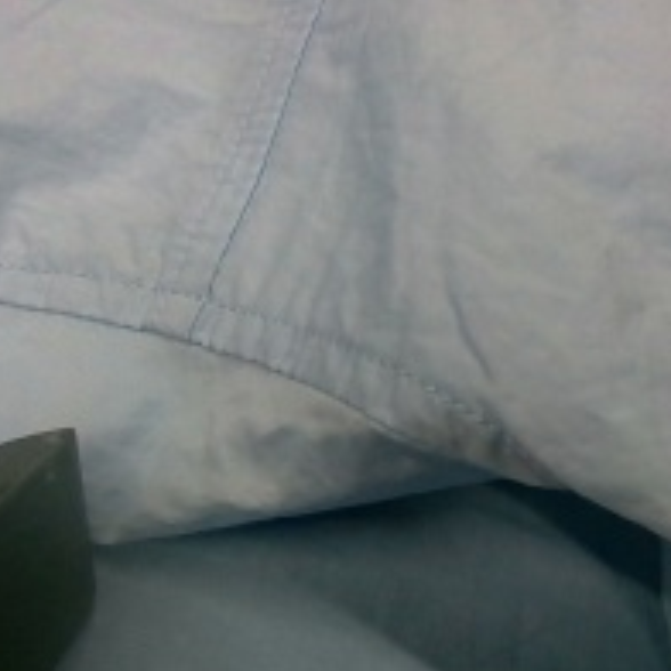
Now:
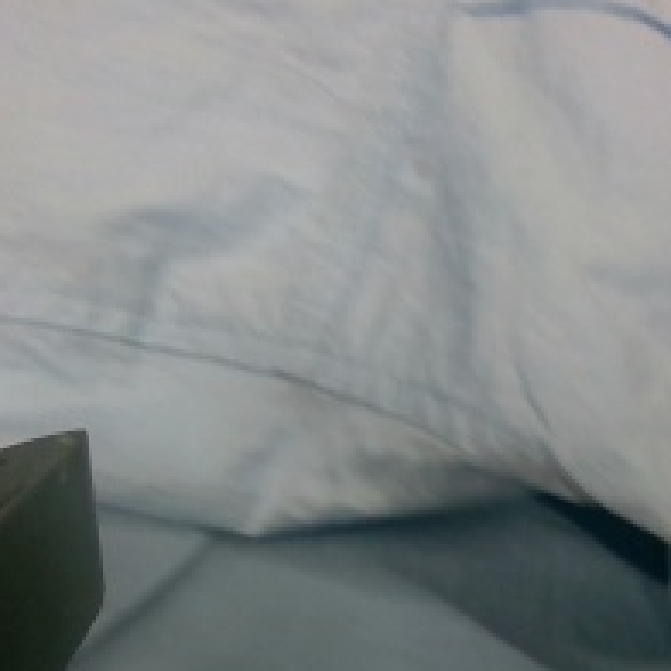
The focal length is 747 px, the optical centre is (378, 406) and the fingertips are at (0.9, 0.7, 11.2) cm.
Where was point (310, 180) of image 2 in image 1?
[200, 84]
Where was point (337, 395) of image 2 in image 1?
[222, 354]
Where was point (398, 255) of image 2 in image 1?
[305, 167]
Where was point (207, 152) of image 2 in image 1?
[67, 52]
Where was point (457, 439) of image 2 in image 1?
[371, 405]
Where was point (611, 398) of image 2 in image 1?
[584, 338]
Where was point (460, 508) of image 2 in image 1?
[381, 499]
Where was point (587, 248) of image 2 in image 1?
[547, 129]
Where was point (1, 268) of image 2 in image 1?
out of view
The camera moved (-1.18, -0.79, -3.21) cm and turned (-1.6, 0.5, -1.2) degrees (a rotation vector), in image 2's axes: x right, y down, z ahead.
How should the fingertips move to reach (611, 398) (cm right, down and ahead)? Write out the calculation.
Same point in image 1: (584, 338)
Lens distortion: small
Without the rotation = (584, 338) rotated by (1.6, -0.5, 1.2) degrees = (579, 321)
Disparity in y = 321 - 398 = -77 px
Pixels from centre = 321 - 406 = -85 px
Depth = (focal length × move down - pixels from centre × move ahead) / disparity = (747 × (-0.79) - (-85) × (-3.21)) / (-77) = (-590.13 - 272.85) / (-77) = -862.98 / (-77) = 11.2 cm
Right of the camera = (x - centre x) × depth / focal length = (611 - 378) × 11.2 / 747 = 3.5 cm
Down from the camera = (y - centre y) × depth / focal length = (398 - 406) × 11.2 / 747 = -0.1 cm
Offset = (right, down, depth) - fingertips = (3.5, -0.1, 11.2) - (0.9, 0.7, 11.2) = (2.6, -0.8, 0.0) cm
Would the fingertips close on that exact spot? maybe
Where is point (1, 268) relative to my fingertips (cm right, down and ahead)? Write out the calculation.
Same point in image 1: out of view, so can't triangulate
Estimated depth ≈ 14.5 cm
Right of the camera = (x - centre x) × depth / focal length = (1 - 378) × 14.5 / 747 = -7.3 cm
Down from the camera = (y - centre y) × depth / focal length = (268 - 406) × 14.5 / 747 = -2.7 cm
Offset = (right, down, depth) - fingertips = (-7.3, -2.7, 14.5) - (0.9, 0.7, 11.2) = (-8.2, -3.4, 3.3) cm
Would the fingertips close on that exact spot? no
